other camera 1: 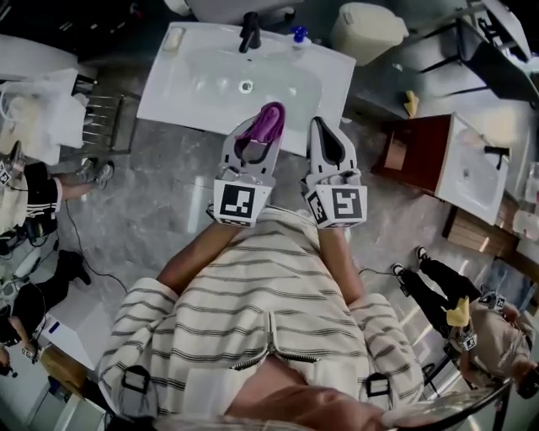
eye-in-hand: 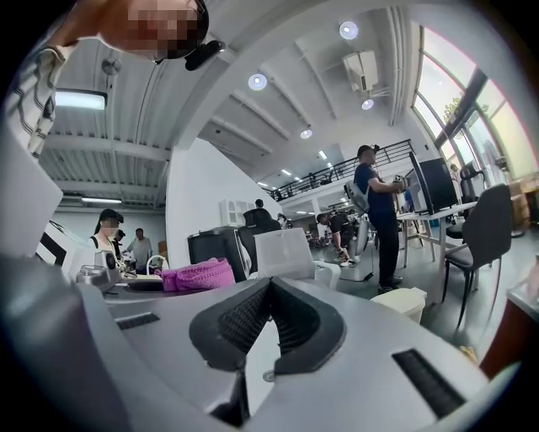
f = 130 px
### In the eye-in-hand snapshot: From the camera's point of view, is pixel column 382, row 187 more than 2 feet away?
Yes.

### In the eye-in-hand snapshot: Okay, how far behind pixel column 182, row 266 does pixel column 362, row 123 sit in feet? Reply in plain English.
The camera's distance to pixel column 362, row 123 is greater than its distance to pixel column 182, row 266 by 9.4 feet.

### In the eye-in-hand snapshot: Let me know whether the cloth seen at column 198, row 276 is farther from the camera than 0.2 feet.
Yes.

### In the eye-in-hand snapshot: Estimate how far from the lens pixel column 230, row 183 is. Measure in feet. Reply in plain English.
As far as I can tell, pixel column 230, row 183 is 10.8 feet from the camera.

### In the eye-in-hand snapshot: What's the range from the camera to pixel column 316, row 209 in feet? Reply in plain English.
The camera is separated from pixel column 316, row 209 by 18.9 feet.

